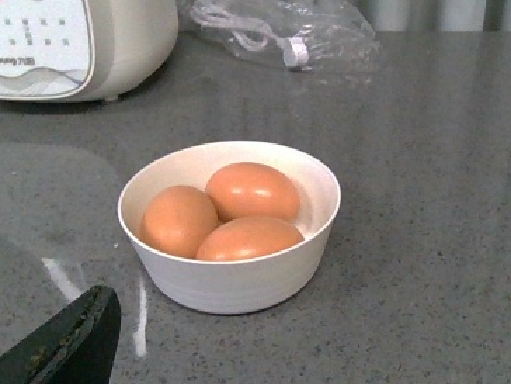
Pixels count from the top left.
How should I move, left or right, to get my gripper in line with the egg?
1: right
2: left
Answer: 2
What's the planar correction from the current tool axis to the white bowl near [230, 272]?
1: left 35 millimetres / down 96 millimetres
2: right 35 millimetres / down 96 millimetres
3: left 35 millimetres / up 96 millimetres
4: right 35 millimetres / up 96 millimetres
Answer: 1
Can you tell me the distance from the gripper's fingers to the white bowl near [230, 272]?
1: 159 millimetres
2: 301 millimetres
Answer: 1
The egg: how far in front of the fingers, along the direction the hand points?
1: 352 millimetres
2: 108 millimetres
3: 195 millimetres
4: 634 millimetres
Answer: 3
